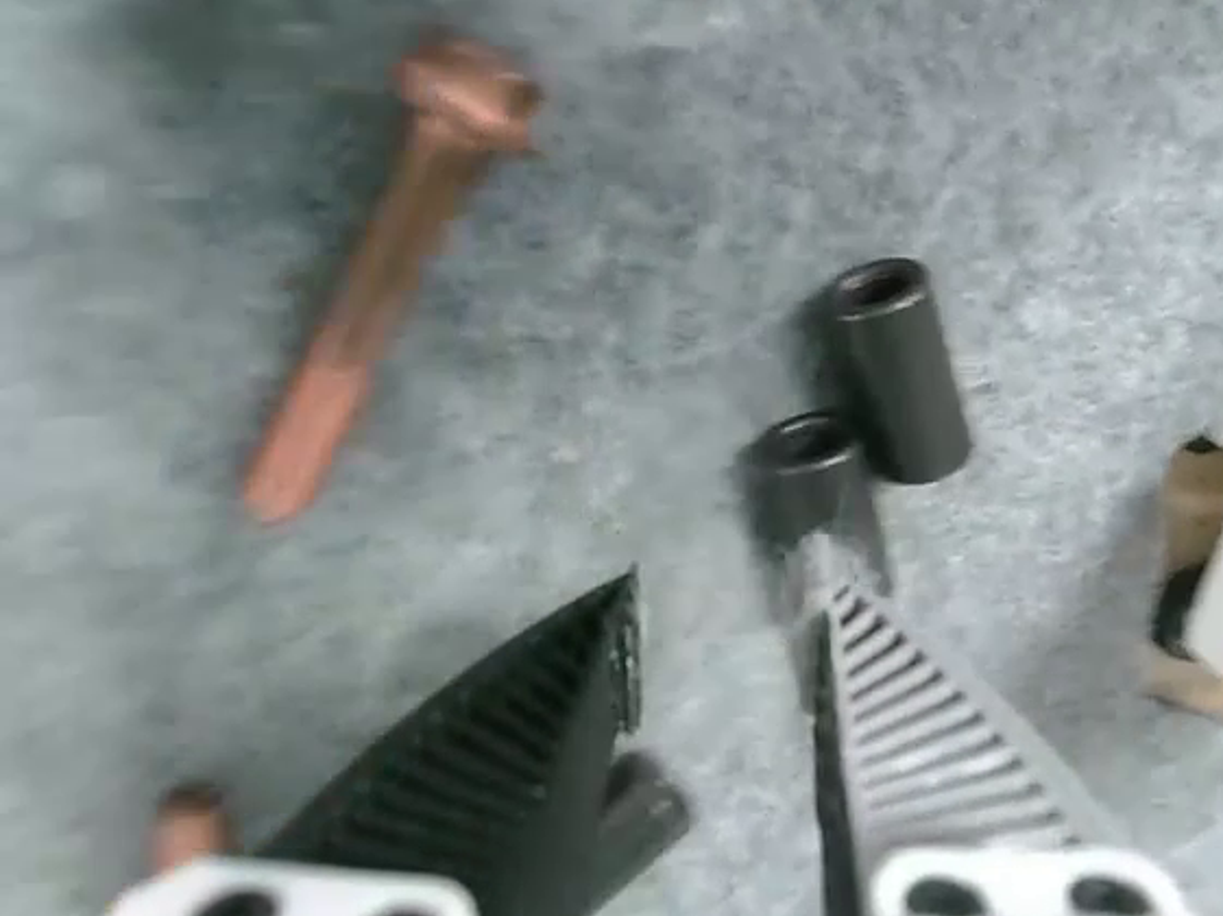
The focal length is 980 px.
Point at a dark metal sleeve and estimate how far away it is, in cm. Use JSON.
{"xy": [903, 391], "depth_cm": 15.3}
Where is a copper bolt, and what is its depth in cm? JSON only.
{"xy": [471, 101], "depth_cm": 12.1}
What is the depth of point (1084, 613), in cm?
21.0
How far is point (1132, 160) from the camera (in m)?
0.163
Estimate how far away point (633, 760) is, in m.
0.197
